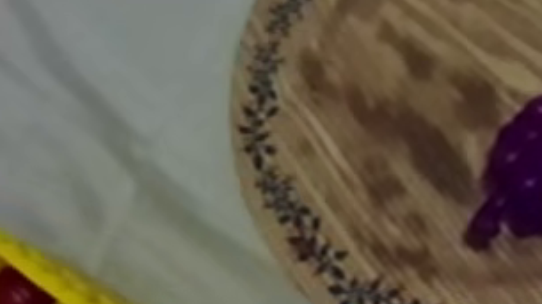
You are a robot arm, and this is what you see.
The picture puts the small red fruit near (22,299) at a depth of 0.453 m.
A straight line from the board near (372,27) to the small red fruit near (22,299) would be 0.301 m long.
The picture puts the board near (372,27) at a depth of 0.426 m.
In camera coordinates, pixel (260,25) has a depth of 0.454 m.
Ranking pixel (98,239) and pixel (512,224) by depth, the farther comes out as pixel (98,239).
